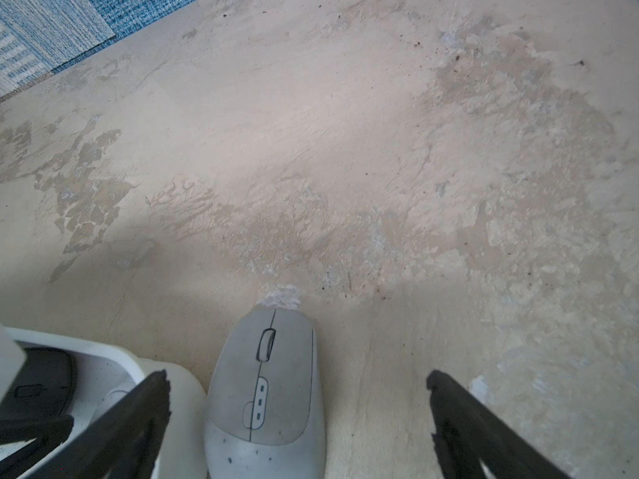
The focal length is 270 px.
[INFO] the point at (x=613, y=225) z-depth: 17.3 centimeters
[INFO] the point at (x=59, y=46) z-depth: 39.9 centimeters
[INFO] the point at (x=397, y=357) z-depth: 17.0 centimeters
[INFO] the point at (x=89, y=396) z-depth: 19.6 centimeters
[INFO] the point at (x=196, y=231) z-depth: 23.2 centimeters
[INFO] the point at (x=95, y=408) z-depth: 19.2 centimeters
